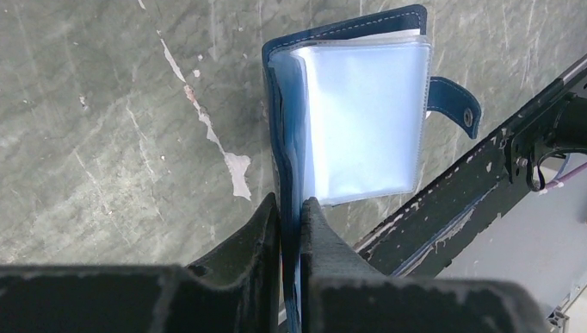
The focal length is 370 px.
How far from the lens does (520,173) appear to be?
1.405ft

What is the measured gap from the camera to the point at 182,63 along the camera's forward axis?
0.21m

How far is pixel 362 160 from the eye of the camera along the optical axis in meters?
0.18

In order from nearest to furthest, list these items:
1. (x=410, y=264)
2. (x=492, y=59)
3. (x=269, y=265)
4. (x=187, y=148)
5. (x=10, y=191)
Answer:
(x=269, y=265)
(x=10, y=191)
(x=187, y=148)
(x=492, y=59)
(x=410, y=264)

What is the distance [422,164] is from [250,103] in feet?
0.60

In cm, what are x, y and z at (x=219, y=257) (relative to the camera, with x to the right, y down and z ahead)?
(-1.7, 2.1, 8.6)

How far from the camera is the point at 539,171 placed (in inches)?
17.67

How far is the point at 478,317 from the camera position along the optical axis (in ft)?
0.10

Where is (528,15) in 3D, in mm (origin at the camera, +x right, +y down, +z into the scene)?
(231, -149, 348)

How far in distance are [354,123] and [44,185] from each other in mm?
159

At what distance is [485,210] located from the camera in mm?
420

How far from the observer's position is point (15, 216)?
19.1 centimetres

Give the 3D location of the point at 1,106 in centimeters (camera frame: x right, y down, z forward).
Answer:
(-13.3, -2.7, 17.3)

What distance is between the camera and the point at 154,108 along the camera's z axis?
0.21 m

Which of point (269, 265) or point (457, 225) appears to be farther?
point (457, 225)

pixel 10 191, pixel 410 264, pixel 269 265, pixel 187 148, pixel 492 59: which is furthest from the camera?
pixel 410 264

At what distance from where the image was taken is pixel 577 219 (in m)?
0.59

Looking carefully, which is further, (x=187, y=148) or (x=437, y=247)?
(x=437, y=247)

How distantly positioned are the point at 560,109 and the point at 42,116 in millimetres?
490

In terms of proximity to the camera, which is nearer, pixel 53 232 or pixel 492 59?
pixel 53 232

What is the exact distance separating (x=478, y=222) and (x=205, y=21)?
37.2cm

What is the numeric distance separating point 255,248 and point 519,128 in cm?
40.7

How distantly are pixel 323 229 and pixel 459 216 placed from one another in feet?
1.13
